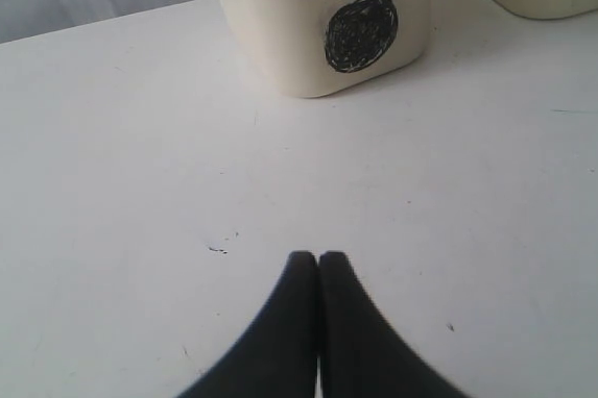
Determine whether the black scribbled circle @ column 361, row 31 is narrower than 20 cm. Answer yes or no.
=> yes
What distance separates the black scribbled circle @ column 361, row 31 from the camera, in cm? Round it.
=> 43 cm
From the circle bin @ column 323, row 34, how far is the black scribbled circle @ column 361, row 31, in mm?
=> 35 mm
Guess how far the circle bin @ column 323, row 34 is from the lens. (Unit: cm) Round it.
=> 42 cm
